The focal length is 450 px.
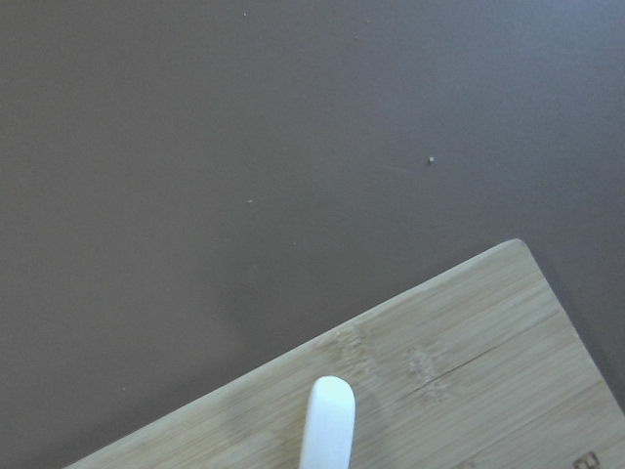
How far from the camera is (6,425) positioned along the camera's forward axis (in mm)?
170

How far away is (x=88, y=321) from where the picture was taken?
17.9 cm

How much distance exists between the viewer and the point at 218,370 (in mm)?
179

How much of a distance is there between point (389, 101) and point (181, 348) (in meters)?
0.14

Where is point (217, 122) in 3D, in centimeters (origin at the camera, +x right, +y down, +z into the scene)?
(-4.1, -5.0, 19.7)

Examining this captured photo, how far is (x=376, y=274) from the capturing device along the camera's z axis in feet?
0.63

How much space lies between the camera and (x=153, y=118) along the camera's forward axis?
7.68 inches

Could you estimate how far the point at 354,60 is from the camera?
20.7 cm

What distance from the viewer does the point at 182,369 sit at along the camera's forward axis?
7.01 inches

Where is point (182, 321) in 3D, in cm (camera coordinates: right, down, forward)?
(-5.2, 3.4, 18.1)

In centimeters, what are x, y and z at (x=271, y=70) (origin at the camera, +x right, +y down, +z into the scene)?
(-1.8, -7.4, 20.3)

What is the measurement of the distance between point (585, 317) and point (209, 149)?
0.18 metres

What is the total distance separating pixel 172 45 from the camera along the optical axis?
201mm

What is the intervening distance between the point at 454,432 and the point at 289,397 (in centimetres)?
6.4

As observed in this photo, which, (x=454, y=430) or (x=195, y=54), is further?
(x=195, y=54)

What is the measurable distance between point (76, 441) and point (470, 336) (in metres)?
0.16

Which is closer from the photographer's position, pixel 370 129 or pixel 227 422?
pixel 227 422

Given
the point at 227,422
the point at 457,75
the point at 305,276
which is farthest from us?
the point at 457,75

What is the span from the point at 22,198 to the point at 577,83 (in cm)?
25.3

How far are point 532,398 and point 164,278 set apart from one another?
15.3 centimetres

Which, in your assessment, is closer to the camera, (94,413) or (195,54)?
(94,413)

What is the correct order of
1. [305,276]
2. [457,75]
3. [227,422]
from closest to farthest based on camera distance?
[227,422] < [305,276] < [457,75]

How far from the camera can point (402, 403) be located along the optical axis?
172mm
